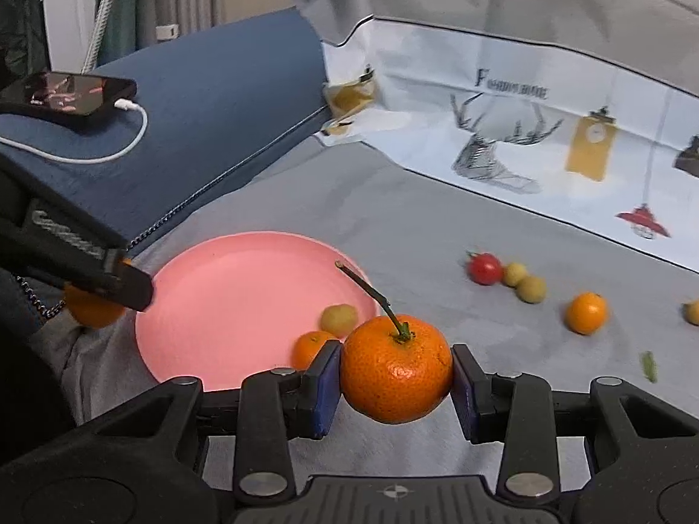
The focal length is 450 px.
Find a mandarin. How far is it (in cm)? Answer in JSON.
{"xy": [395, 368], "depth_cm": 12.2}
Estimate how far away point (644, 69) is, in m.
0.553
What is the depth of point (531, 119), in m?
0.626
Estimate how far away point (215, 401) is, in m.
0.089
